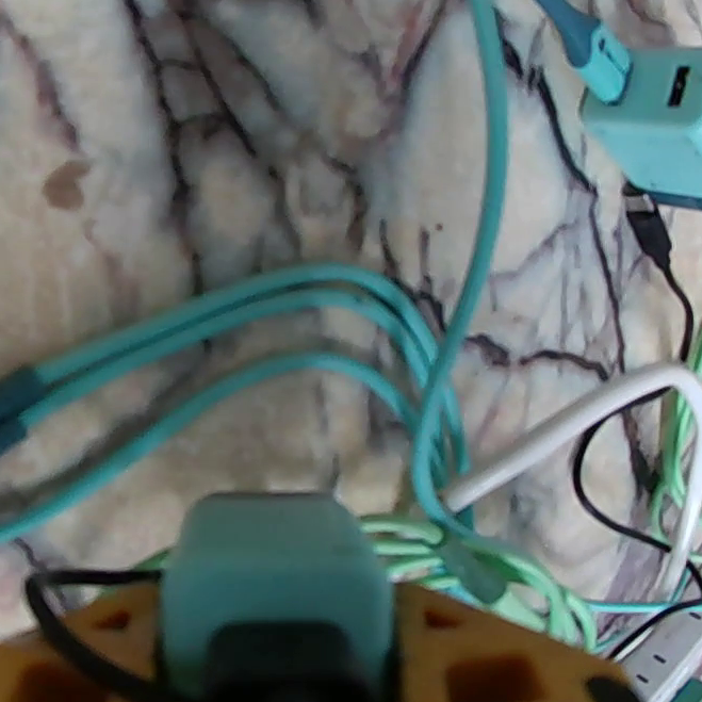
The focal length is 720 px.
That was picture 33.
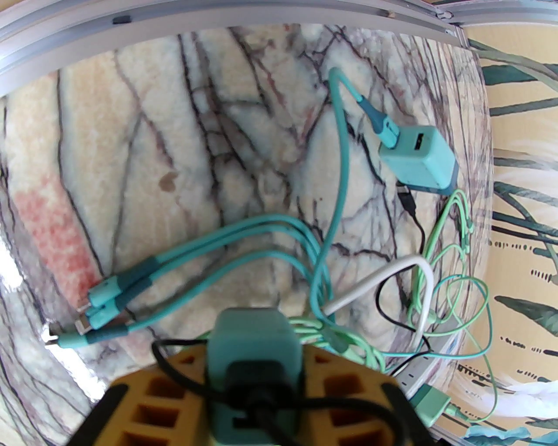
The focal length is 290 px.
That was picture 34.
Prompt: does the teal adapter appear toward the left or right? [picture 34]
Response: right

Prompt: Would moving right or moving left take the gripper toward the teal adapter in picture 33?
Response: right

